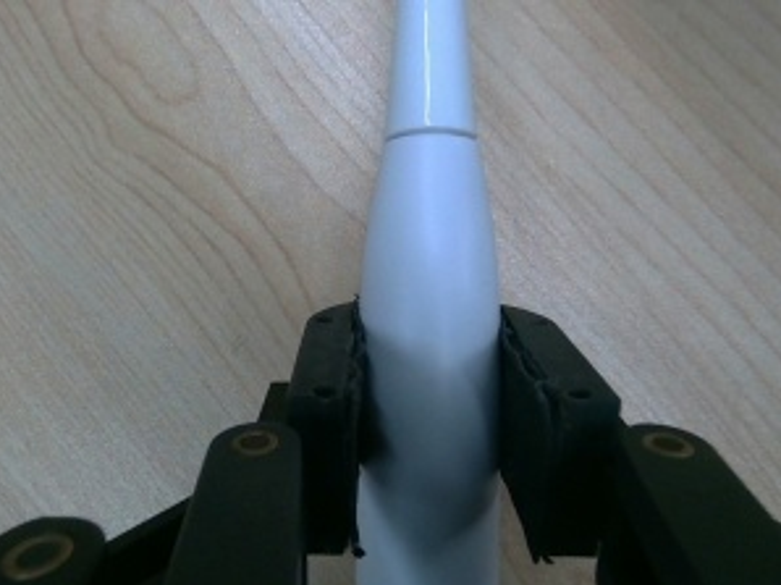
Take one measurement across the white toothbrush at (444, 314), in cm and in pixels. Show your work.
Real size: about 2.1 cm
Edges: (360, 314), (499, 314)
Size in the image = 499 - 360 = 139 px
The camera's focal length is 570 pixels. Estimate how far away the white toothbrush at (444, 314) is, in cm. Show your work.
Depth = focal length * real size / size in the image = 570 * 2.1 / 139 = 8.6 cm
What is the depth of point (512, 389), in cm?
8.3
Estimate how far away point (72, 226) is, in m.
0.111
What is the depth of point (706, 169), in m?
0.109
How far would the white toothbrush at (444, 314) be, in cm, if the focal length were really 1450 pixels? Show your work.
Depth = focal length * real size / size in the image = 1450 * 2.1 / 139 = 21.9 cm
